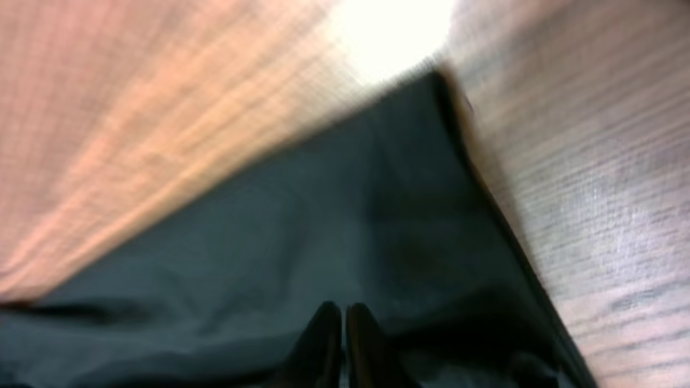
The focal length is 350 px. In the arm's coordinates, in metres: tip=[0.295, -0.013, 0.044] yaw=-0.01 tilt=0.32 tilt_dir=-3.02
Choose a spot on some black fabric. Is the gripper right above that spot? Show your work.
Black fabric: at (358, 220)
Spot straight below the gripper: (382, 227)
Error right in the picture ~ -0.010 m
Error up in the picture ~ 0.001 m
Picture right, in the arm's axes = (cos(yaw), sin(yaw)) = (cos(-0.01), sin(-0.01)) = (1.000, -0.010)
Picture up, in the arm's axes = (-sin(yaw), cos(yaw)) = (0.010, 1.000)
Move = error right * picture right + error up * picture up = -0.010 * (1.000, -0.010) + 0.001 * (0.010, 1.000) = (-0.010, 0.001) m
Target = tip + move = (0.295, -0.013) + (-0.010, 0.001) = (0.285, -0.012) m
Length of the move = sqrt((-0.010)**2 + 0.001**2) = 0.010 m
Lined up (within 0.02 m)? 0.010 < 0.02, so yes
